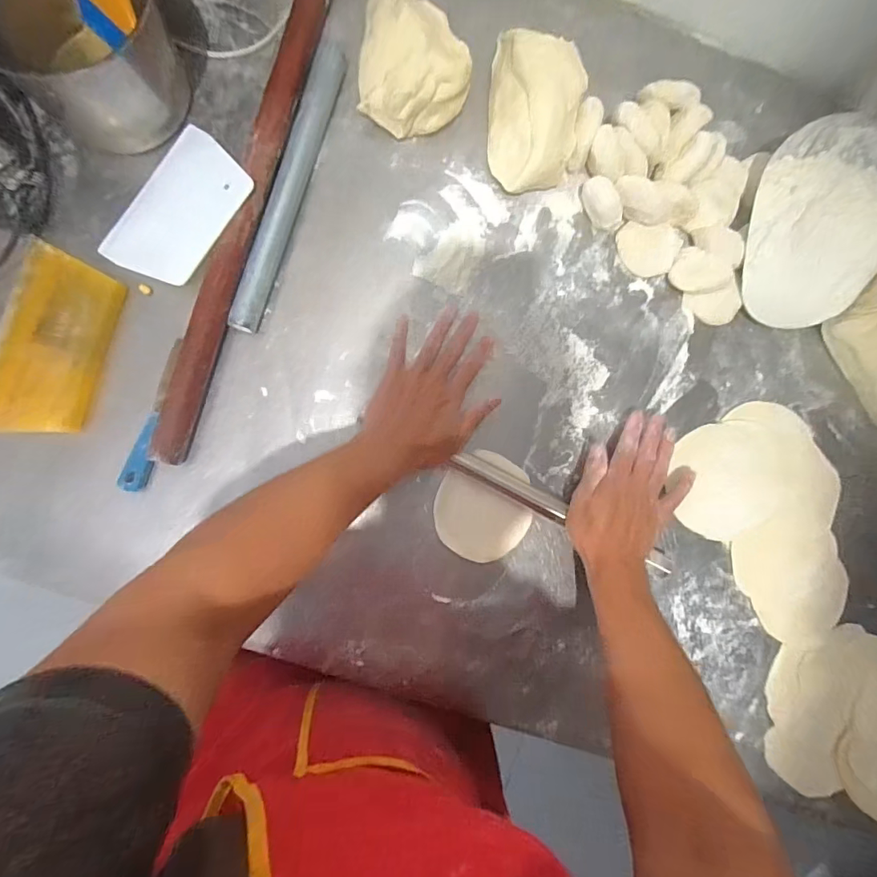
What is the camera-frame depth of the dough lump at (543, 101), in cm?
47.1
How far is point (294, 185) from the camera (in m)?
0.449
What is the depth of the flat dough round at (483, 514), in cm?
47.7
